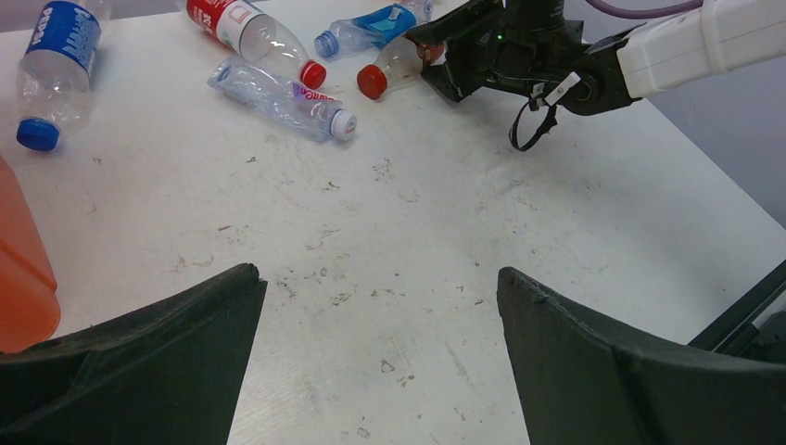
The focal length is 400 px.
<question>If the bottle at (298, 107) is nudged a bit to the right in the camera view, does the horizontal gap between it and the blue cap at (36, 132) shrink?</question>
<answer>no</answer>
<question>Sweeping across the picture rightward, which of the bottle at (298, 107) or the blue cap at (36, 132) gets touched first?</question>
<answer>the blue cap</answer>
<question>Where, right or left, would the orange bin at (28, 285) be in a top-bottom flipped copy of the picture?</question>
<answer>left</answer>
